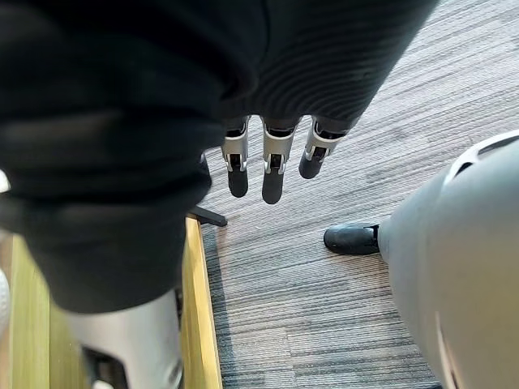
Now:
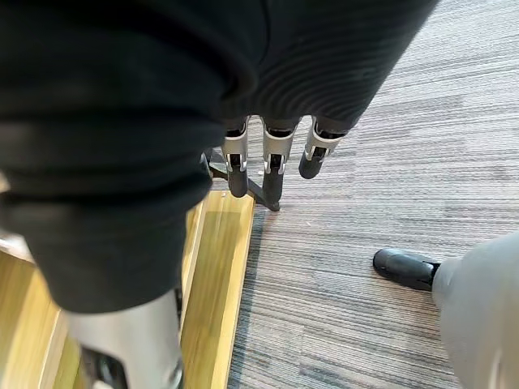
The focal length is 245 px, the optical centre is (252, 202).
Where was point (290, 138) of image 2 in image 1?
on the gripper
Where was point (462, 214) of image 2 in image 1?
[381, 177]
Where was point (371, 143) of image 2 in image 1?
hidden
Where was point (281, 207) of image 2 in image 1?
[228, 220]
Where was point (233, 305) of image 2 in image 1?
[208, 334]
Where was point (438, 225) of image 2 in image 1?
[366, 192]
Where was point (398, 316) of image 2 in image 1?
[362, 284]
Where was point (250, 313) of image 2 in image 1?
[230, 335]
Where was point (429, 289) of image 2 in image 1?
[377, 250]
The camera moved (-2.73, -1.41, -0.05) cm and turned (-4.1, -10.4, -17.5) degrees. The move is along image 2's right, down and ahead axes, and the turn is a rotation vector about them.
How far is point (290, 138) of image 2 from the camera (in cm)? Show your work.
Match in image 1: it moves with the camera, so can't triangulate
Depth by eye ≈ 12.5 cm
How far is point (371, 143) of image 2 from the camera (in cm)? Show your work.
Match in image 1: hidden, so can't triangulate
Depth by eye ≈ 59.4 cm
